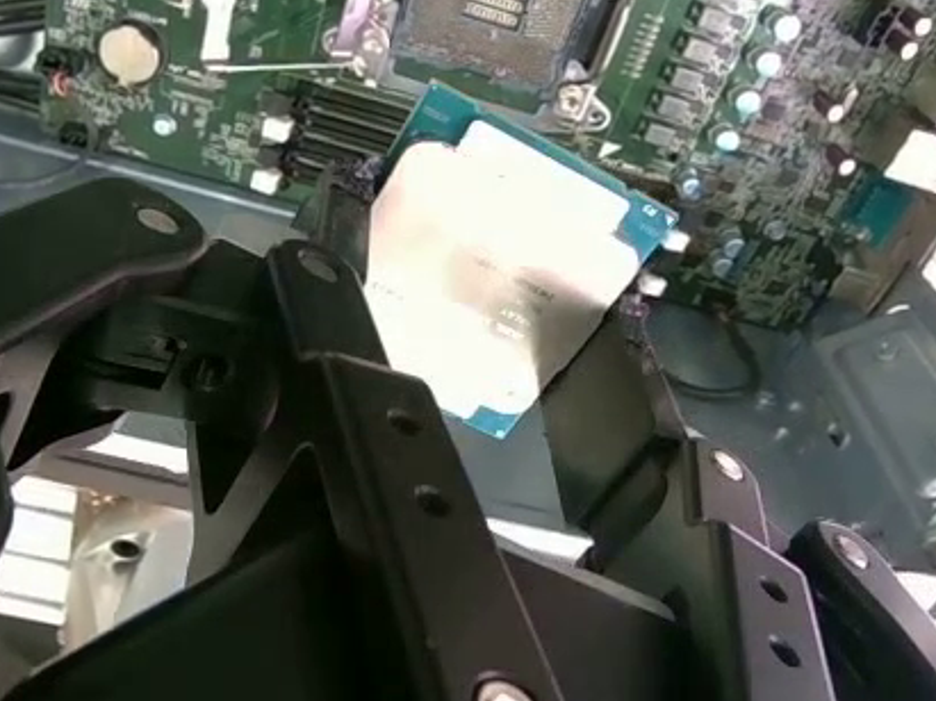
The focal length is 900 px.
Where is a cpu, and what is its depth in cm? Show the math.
Location: (499, 235)
Endpoints: (375, 202), (591, 332)
Size in the image = sqrt((591 - 375)**2 + (332 - 202)**2) = 252 px
Actual size ~ 4.2 cm
Depth = focal length * actual size / size in the image = 900 * 4.2 / 252 = 15.0 cm
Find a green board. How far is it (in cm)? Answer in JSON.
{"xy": [773, 135], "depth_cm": 31.7}
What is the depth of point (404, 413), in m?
0.09
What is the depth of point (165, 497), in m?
0.22
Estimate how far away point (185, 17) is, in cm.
30.0
